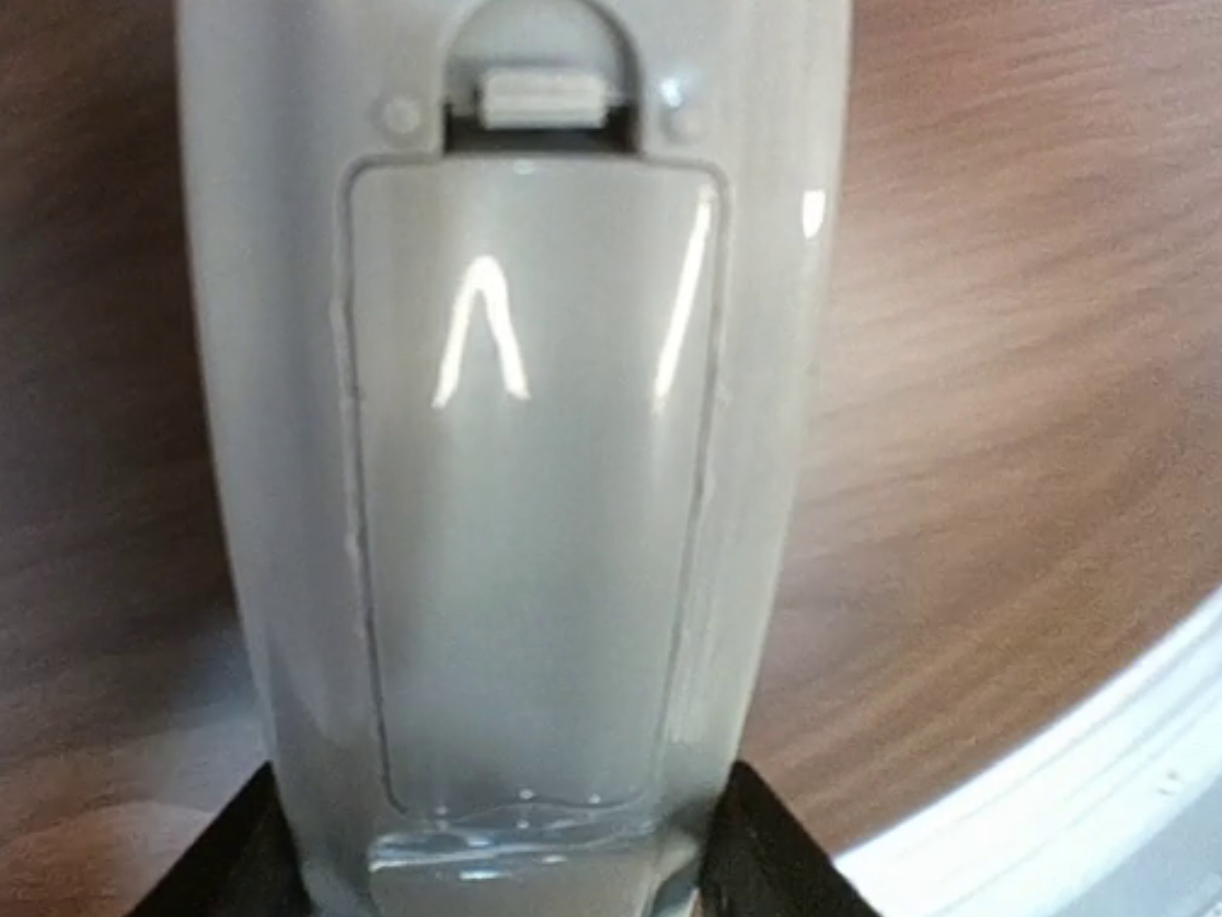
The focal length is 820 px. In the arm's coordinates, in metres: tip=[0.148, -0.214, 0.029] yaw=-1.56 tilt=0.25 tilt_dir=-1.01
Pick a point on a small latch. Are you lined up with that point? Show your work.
Small latch: at (535, 88)
Spot straight below the gripper: (504, 805)
Offset right in the image ~ -0.002 m
Offset up in the image ~ 0.081 m
Image right, in the arm's axes = (cos(yaw), sin(yaw)) = (cos(-1.56), sin(-1.56)) = (0.011, -1.000)
Image up, in the arm's axes = (-sin(yaw), cos(yaw)) = (1.000, 0.011)
Move = offset right * image right + offset up * image up = -0.002 * (0.011, -1.000) + 0.081 * (1.000, 0.011) = (0.081, 0.003) m
New position = tip + move = (0.148, -0.214) + (0.081, 0.003) = (0.229, -0.211) m
Distance to move = sqrt(0.081**2 + 0.003**2) = 0.081 m
Lined up (within 0.02 m)? 0.081 >= 0.02, so no
